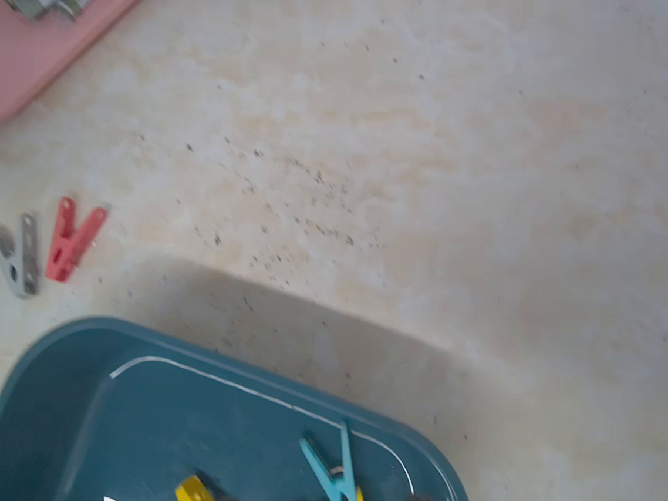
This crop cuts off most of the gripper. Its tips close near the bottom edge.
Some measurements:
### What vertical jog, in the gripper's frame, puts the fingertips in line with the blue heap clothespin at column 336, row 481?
down 11.9 centimetres

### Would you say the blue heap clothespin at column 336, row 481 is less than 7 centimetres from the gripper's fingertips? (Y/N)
N

